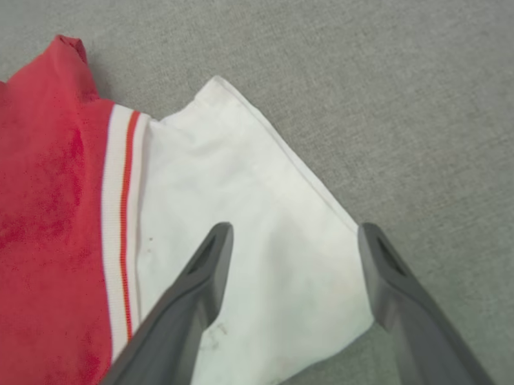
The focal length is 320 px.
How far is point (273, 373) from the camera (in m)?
0.132
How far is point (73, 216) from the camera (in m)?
0.154
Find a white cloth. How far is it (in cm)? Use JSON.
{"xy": [223, 172], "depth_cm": 15.3}
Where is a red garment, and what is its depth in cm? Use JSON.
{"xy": [8, 173], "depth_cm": 15.1}
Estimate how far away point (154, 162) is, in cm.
15.8
